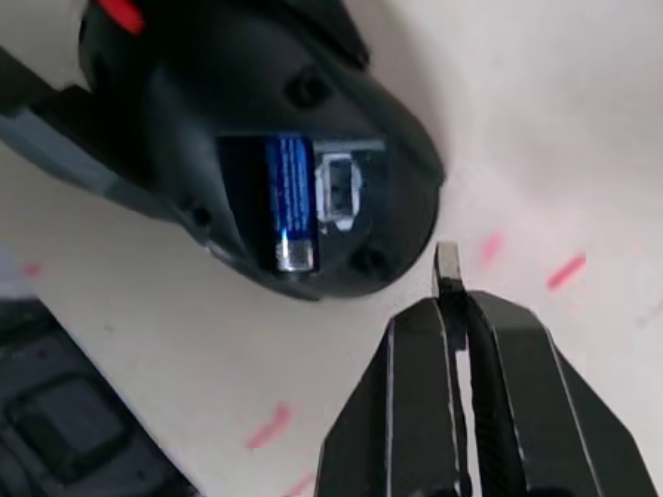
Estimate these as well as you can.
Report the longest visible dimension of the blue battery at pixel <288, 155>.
About 32 mm

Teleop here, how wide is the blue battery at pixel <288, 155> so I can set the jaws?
About 10 mm

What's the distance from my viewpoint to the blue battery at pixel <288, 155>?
About 130 mm

